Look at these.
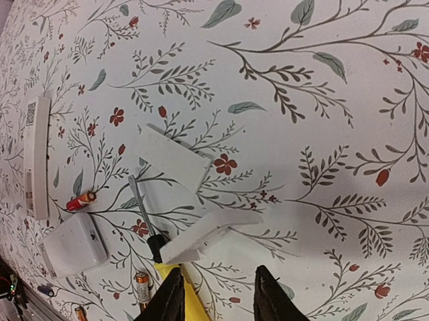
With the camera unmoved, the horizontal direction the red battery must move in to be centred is right.
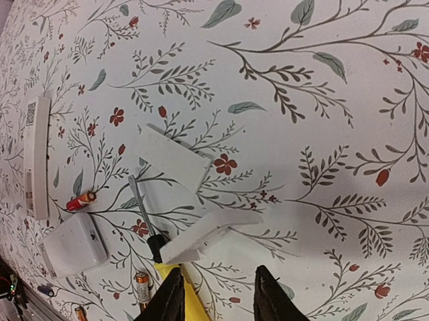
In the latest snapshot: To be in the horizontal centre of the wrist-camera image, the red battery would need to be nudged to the right.
